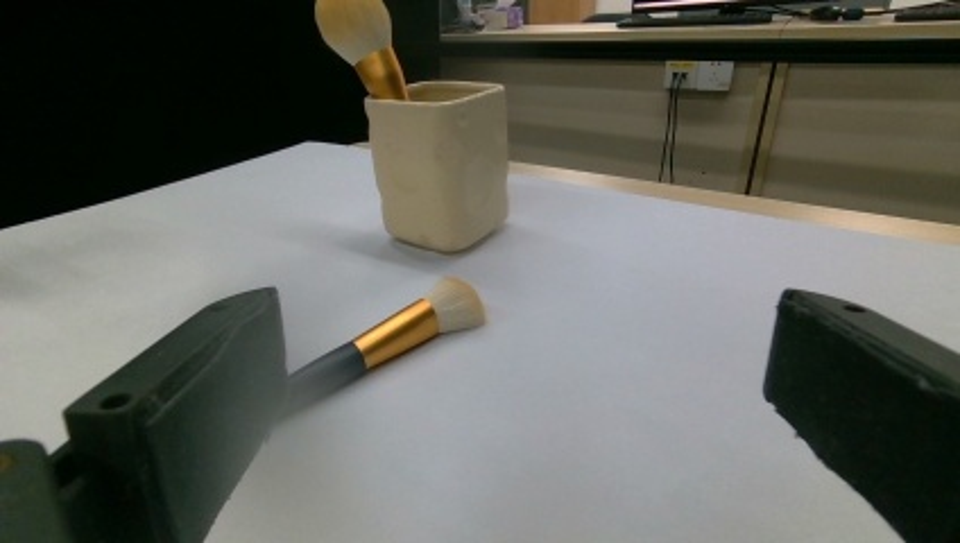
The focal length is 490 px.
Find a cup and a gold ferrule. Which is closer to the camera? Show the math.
Cup: at (438, 132), depth ≈ 31.2 cm
Gold ferrule: at (410, 326), depth ≈ 26.2 cm
Comparison: 26.2 < 31.2
Closer to the camera: gold ferrule
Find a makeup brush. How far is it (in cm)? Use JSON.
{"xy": [358, 48], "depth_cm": 31.6}
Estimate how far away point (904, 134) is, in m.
1.16
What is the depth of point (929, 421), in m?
0.06
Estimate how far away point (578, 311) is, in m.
0.29
